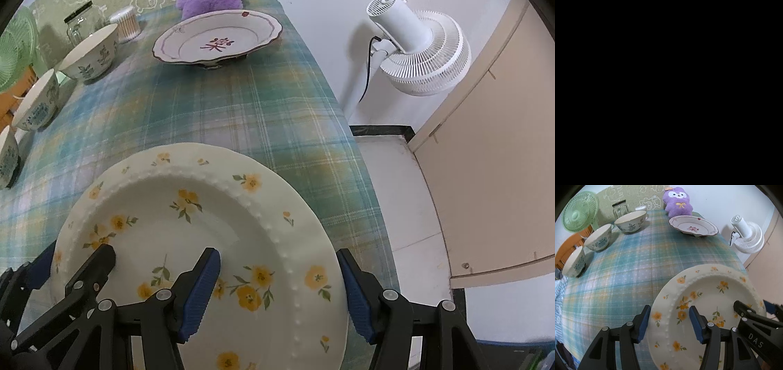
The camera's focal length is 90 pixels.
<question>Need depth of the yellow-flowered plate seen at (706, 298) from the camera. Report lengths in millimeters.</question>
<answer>The depth is 132 millimetres.</answer>
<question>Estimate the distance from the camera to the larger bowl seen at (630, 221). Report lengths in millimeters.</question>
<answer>The camera is 200 millimetres from the larger bowl seen at (630, 221).</answer>
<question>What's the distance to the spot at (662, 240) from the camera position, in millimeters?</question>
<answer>I'd estimate 237 millimetres.</answer>
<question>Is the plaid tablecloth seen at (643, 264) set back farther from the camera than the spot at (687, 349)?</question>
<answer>yes</answer>
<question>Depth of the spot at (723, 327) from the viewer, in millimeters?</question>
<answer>Depth: 110 millimetres.</answer>
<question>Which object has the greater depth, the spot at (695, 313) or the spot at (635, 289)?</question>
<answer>Farther: the spot at (635, 289)</answer>
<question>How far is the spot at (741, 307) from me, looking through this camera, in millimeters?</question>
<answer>The camera is 97 millimetres from the spot at (741, 307).</answer>
